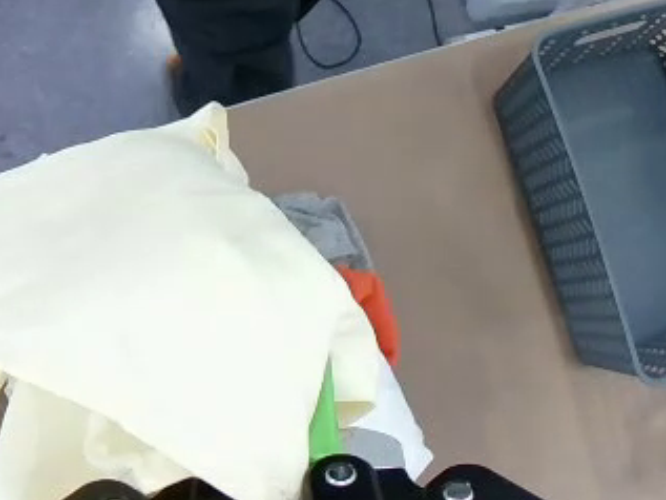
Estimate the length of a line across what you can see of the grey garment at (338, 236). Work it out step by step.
Actual span ≈ 9.1 cm
Edges: (300, 194), (369, 270)
Span in the image = √((369 - 300)² + (270 - 194)²) = 103 px
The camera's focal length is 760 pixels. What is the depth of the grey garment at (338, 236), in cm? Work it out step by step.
Depth = focal length · actual span / span in the image = 760 · 9.1 / 103 = 67.1 cm
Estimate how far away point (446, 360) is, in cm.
64.4
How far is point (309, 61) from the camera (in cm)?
161.2
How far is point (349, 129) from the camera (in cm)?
68.2
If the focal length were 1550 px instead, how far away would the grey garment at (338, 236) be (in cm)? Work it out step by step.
Depth = focal length · actual span / span in the image = 1550 · 9.1 / 103 = 136.9 cm
